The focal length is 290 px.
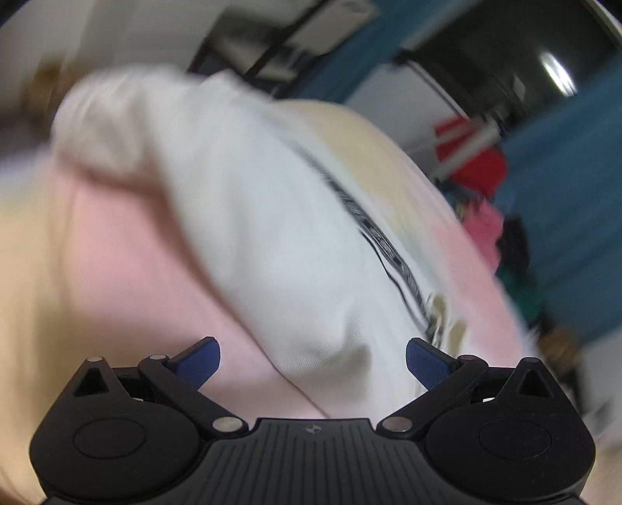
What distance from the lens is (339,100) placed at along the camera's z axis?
1635 mm

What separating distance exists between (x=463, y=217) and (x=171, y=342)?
57.47 inches

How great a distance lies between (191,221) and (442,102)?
5.943 feet

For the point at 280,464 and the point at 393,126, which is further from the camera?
the point at 393,126

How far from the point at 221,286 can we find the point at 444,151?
4.698ft

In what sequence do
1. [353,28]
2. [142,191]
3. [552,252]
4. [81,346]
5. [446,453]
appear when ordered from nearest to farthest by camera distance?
[446,453]
[81,346]
[142,191]
[353,28]
[552,252]

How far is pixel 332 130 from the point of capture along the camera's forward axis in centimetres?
48.2

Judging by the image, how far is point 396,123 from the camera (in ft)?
5.293

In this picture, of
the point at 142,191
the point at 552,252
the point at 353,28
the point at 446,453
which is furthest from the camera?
the point at 552,252

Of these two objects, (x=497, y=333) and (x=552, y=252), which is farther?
(x=552, y=252)

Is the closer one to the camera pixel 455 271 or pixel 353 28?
pixel 455 271

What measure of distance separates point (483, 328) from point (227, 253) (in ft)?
1.639

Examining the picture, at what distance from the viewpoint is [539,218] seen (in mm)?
1316

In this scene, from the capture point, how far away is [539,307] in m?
1.132

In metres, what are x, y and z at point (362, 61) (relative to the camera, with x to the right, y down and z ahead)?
(0.288, -1.304, 1.424)

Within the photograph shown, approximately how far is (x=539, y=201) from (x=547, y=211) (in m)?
0.090

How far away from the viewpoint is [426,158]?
1.500 m

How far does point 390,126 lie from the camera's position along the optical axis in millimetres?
1640

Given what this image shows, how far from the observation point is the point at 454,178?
1272mm

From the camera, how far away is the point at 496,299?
1.983 ft

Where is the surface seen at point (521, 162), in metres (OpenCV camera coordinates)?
(1.159, -0.622, 1.243)

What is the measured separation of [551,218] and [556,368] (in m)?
0.874

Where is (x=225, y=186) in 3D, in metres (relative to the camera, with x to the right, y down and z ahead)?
(-0.058, -0.055, 0.174)
